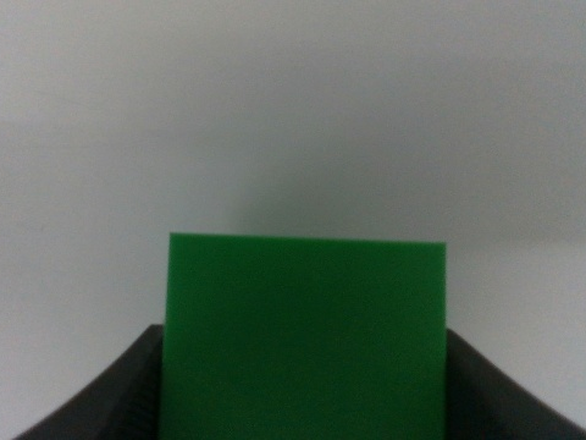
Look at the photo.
closest between point column 337, row 357 and point column 99, row 264 ... point column 337, row 357
camera-to-point column 48, row 403 distance ... 0.157 metres
sensor-to-point column 419, row 410 distance ... 0.102 metres
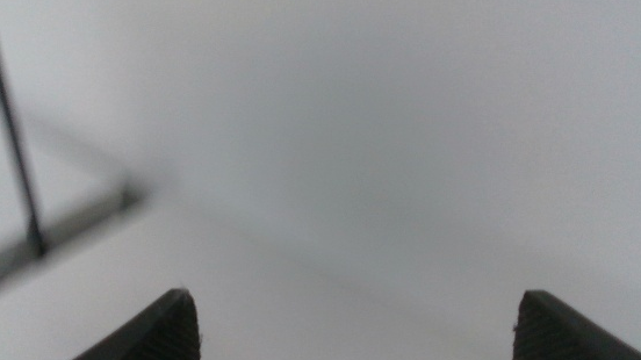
closest between point column 600, row 236 and point column 296, row 136 ... point column 600, row 236
camera-to-point column 87, row 213 distance ... 0.952 metres
sensor-to-point column 14, row 198 distance ... 0.890 metres
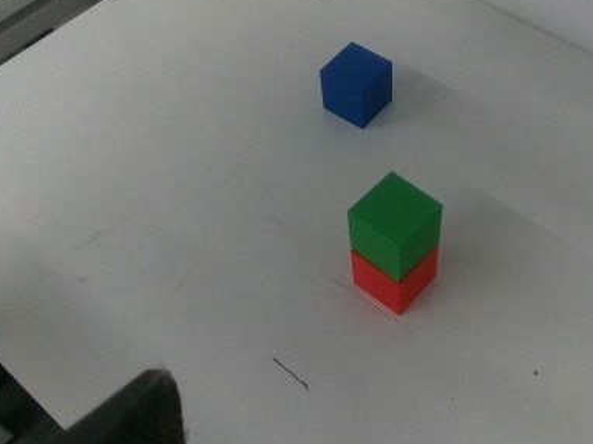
closest between point column 271, row 228 and point column 166, row 380 ... point column 166, row 380
camera-to-point column 255, row 264 distance ... 0.595 metres
sensor-to-point column 152, row 440 distance ... 0.103 metres
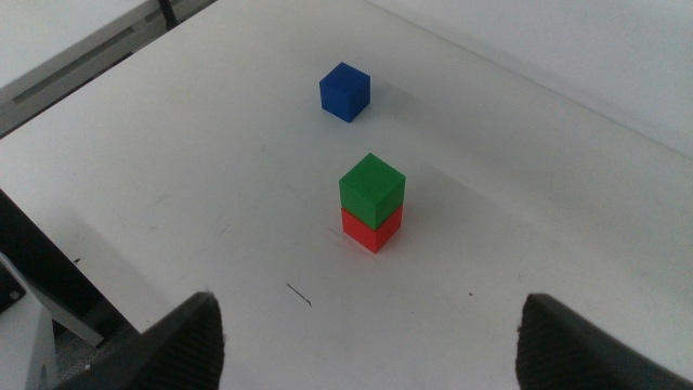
camera-to-point column 207, row 164 distance ... 0.638 metres
sensor-to-point column 288, row 287 distance ... 0.540 metres
